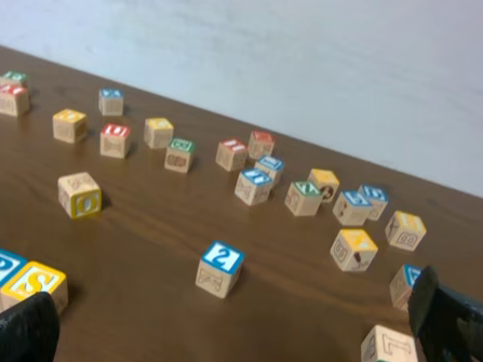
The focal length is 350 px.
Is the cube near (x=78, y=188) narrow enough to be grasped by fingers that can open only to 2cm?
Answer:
No.
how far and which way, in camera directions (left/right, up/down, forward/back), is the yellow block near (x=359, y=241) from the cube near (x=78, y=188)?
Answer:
26.9cm to the right / 5.2cm down / 2.4cm forward.
